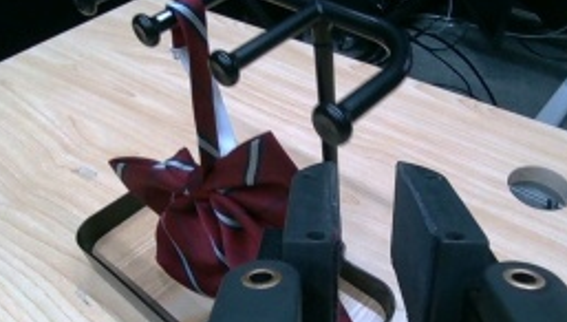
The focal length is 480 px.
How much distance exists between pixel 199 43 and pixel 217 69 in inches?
1.67

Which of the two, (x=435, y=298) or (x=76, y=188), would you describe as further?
(x=76, y=188)

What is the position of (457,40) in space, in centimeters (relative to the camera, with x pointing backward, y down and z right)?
(-178.7, -45.5, 66.1)

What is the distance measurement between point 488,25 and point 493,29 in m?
0.044

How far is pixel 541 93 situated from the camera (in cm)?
151.3

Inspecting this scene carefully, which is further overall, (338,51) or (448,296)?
(338,51)

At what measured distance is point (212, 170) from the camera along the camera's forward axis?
0.753 ft

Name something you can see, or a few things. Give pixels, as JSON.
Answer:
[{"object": "rack", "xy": [345, 45]}, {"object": "tie", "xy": [212, 197]}]

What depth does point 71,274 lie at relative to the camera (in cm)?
33.2

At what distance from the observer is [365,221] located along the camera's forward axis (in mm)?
346

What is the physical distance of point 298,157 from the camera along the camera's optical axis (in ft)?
1.326

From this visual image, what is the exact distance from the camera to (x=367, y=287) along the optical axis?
28.5 centimetres

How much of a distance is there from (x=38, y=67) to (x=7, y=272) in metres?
0.279

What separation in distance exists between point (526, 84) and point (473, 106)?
51.08 inches

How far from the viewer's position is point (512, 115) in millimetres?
428

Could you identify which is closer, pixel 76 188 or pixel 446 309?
pixel 446 309

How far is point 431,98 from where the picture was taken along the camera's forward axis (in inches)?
17.88

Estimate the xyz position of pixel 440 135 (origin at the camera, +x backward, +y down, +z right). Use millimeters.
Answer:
(-412, -22, 138)
